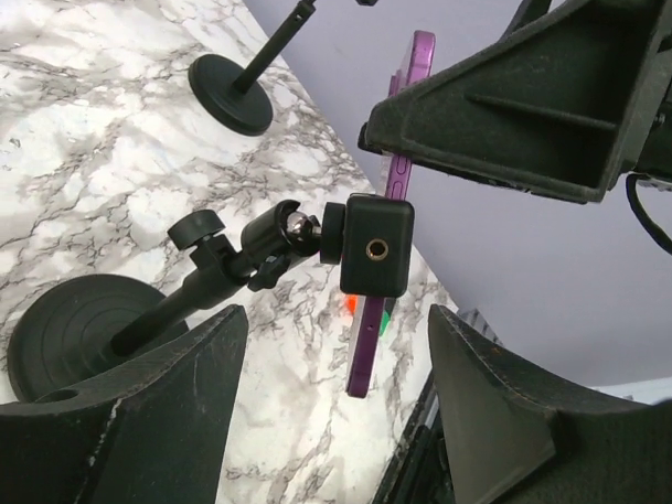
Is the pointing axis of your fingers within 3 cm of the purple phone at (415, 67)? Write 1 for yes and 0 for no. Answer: 0
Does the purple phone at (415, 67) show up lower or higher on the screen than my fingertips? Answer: higher
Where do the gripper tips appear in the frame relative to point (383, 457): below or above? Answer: above
